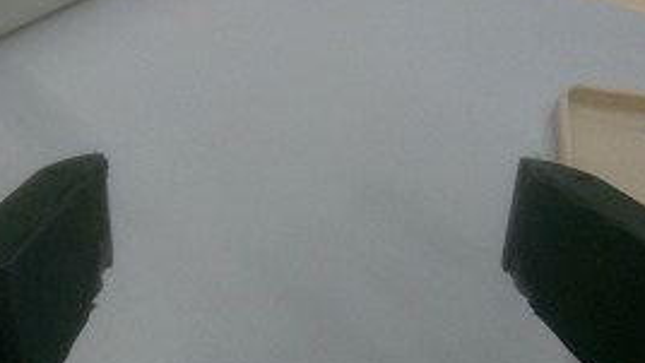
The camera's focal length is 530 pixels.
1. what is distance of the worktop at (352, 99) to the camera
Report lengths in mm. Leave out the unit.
286
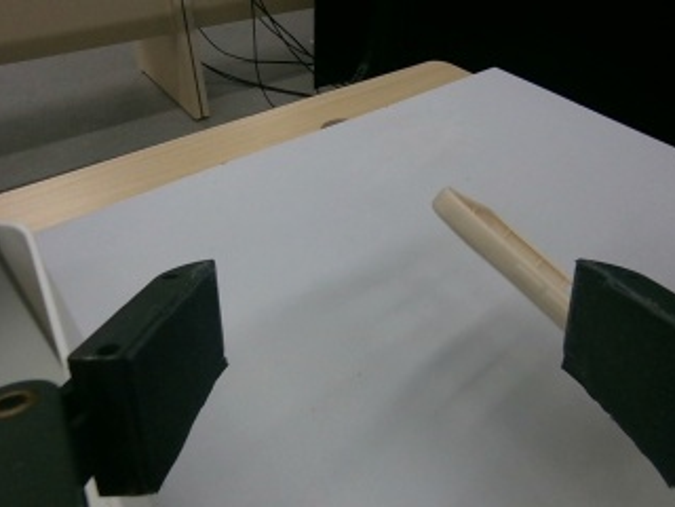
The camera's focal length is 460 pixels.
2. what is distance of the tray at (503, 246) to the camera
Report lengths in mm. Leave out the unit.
184
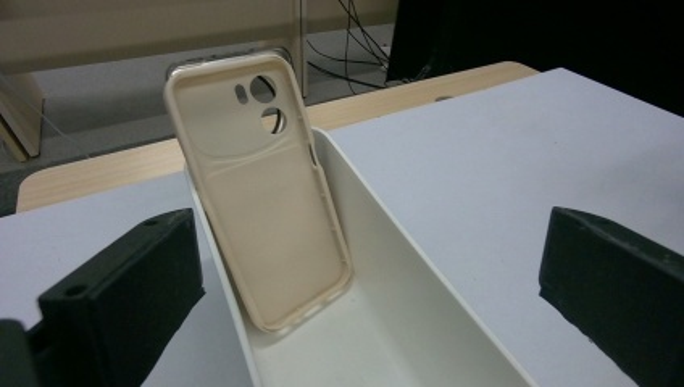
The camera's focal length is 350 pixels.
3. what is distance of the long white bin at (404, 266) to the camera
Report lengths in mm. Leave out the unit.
192
